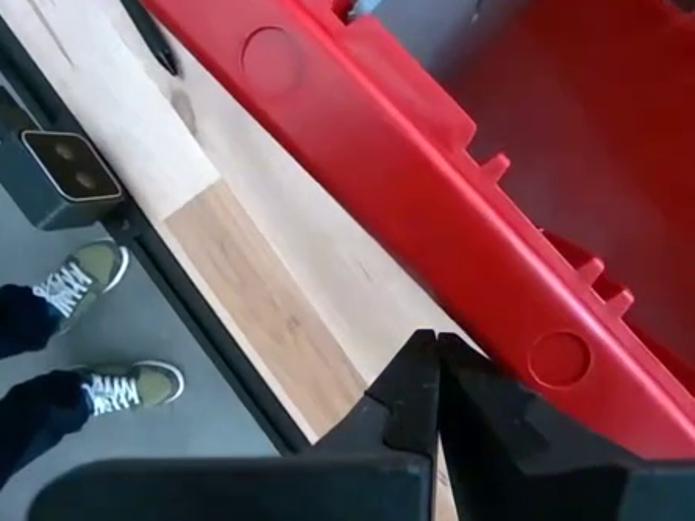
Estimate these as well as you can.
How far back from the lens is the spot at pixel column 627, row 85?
Depth: 24.9 cm.

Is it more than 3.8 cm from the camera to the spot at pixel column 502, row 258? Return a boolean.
True

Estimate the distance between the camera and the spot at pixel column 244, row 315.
The camera is 30.7 cm from the spot at pixel column 244, row 315.

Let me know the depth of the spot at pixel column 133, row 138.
Estimated at 30.2 cm.

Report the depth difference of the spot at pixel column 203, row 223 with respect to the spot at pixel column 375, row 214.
About 22.0 cm further away.

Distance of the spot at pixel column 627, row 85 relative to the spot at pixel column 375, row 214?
Roughly 23.2 cm.

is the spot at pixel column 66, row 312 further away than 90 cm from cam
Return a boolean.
True

